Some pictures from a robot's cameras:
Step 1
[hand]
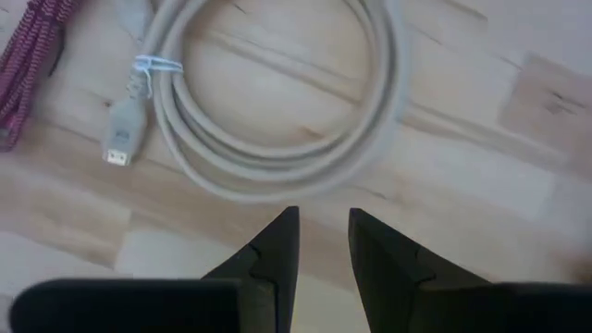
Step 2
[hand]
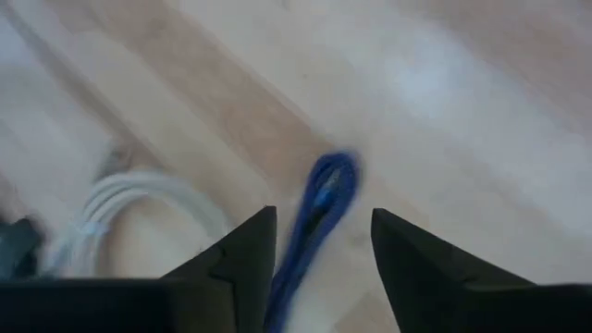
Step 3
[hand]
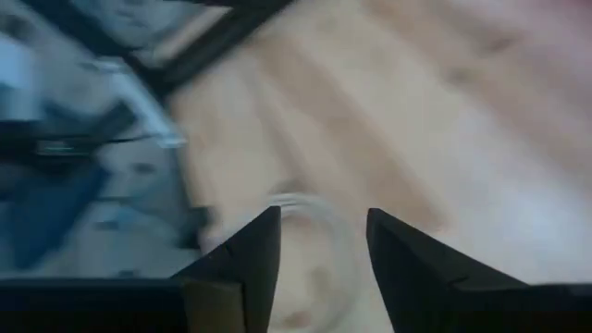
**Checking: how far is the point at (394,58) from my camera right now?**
It's 33.5 cm away.

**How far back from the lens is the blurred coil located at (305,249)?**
31.5 cm from the camera.

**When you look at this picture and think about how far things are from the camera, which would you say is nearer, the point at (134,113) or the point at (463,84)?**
The point at (463,84), by the look of it.

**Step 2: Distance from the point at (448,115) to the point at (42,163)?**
approx 32.8 cm

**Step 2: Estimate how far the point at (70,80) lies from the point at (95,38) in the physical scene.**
About 4.3 cm apart.

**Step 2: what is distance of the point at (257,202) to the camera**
Estimated at 20.8 cm.

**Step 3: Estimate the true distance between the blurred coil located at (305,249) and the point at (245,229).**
~24.1 cm

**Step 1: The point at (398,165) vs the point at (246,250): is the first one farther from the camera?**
yes

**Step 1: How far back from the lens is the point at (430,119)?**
Its depth is about 18.0 cm.

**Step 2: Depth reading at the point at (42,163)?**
It's 26.6 cm away.

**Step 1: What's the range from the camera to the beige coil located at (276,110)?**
That's 18.1 cm.

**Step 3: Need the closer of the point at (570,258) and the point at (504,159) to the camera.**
Closer: the point at (570,258)

